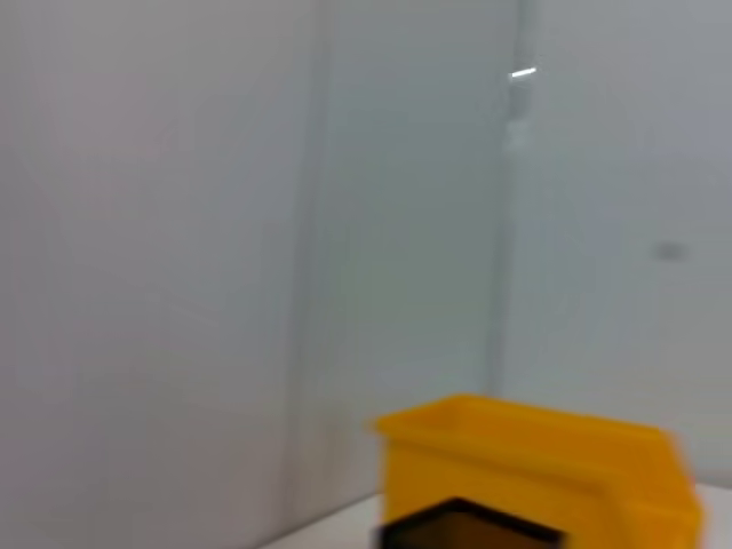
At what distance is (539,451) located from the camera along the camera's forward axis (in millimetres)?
592

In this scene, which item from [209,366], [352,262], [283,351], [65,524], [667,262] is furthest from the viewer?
[667,262]

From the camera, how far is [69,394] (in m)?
0.434

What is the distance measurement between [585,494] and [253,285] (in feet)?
0.925

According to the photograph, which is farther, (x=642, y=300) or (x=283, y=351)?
(x=642, y=300)

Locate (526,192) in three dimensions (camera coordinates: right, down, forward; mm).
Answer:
(221, -112, 920)

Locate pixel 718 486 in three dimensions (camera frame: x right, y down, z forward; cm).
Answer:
(41.2, 23.9, 80.5)

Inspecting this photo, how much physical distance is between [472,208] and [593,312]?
8.08 inches

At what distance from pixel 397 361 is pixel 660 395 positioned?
339 millimetres

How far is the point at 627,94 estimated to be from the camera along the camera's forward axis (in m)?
0.852

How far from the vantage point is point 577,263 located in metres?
0.887

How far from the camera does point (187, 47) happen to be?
1.560ft

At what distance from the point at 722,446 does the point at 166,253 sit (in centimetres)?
67.1

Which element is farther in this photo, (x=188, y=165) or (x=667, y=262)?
(x=667, y=262)

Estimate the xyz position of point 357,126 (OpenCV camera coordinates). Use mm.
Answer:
(-1, -139, 638)

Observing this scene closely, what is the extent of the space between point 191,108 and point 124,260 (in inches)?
4.57

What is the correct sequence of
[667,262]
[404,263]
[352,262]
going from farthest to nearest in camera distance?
[667,262] > [404,263] > [352,262]

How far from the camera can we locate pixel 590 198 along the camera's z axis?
87.7 centimetres

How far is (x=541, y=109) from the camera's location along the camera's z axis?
0.908m

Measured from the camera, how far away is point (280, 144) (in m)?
0.559

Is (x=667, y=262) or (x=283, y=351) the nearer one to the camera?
(x=283, y=351)

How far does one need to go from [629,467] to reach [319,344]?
27.3 cm

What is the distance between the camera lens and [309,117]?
58.2 centimetres
